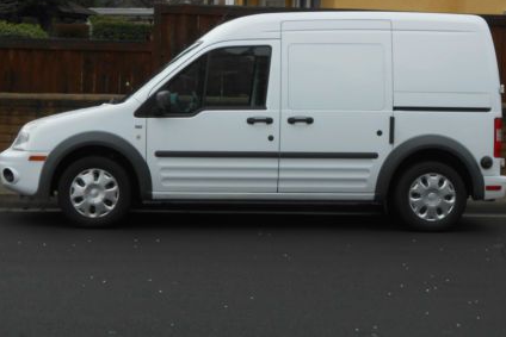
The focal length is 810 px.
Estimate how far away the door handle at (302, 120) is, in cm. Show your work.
Edge pixels: (287, 120), (313, 120)
True size ~ 26.8 cm
Apparent size = 313 - 287 = 26 px
Distance = focal length * true size / apparent size = 810 * 26.8 / 26 = 834.9 cm
